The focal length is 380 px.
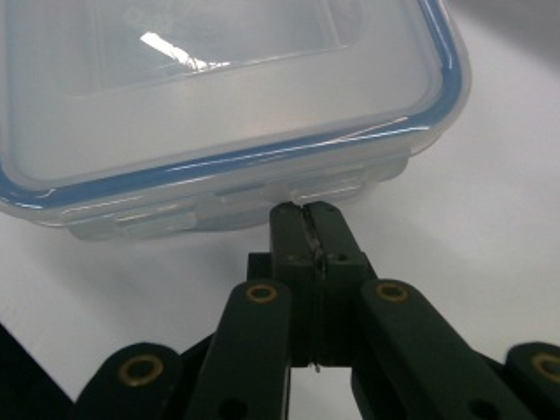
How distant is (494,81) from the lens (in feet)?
0.57

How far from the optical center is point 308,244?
0.09 m

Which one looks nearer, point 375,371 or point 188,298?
point 375,371

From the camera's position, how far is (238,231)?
0.15 meters

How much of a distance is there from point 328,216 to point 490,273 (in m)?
0.09

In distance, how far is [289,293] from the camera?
0.07 meters

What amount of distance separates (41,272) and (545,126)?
0.22 metres

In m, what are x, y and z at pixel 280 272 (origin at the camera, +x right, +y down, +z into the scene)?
(0.000, 0.013, 0.079)

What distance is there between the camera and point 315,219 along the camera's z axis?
97 mm

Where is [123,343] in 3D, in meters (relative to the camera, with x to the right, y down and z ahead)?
(-0.059, 0.050, 0.141)

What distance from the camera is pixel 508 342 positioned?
0.470ft

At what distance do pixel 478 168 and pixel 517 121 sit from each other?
30mm

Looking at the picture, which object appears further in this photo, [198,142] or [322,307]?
[198,142]

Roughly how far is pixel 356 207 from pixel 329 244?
2.91 inches

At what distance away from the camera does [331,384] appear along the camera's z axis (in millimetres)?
138

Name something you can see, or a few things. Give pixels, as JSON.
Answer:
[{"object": "container", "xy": [205, 112]}]

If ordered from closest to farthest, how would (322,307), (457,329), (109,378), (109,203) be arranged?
(109,378), (322,307), (109,203), (457,329)

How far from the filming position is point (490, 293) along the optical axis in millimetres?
148
